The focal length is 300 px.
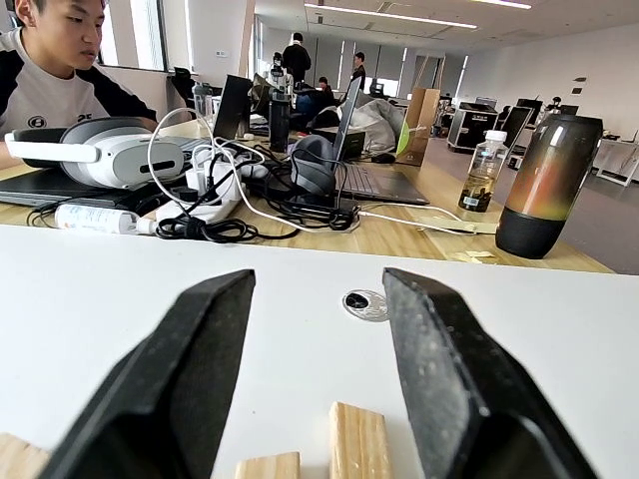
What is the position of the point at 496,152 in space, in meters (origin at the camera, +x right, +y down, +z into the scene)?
(0.384, -0.227, 0.658)

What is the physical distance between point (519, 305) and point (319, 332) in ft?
0.85

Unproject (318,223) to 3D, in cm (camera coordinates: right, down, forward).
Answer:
(-0.2, -6.3, 55.8)

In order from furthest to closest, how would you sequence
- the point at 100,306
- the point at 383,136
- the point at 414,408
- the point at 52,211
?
the point at 383,136, the point at 52,211, the point at 100,306, the point at 414,408

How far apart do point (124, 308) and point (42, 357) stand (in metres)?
0.07

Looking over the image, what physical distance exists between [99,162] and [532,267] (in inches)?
26.93

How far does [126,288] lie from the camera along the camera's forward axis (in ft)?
1.06

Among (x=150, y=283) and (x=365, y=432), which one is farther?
(x=150, y=283)

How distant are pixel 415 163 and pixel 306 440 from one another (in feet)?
3.83

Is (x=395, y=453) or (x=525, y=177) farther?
(x=525, y=177)

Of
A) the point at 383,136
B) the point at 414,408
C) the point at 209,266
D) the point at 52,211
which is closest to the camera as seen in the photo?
the point at 414,408

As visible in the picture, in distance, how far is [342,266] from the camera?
16.14 inches

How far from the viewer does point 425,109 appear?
1.11 meters

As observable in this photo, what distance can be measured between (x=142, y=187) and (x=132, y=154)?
7.2 cm

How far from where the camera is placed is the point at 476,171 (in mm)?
691

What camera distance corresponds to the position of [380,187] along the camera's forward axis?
31.15 inches

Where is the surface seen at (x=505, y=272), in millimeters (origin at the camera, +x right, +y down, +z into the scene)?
(271, 23, 442)

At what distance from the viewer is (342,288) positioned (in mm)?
364

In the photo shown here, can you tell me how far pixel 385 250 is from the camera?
0.49 meters

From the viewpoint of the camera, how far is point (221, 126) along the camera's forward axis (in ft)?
2.98

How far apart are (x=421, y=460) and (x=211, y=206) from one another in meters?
0.49

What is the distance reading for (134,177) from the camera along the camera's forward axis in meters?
0.50

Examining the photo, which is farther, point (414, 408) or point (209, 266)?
point (209, 266)
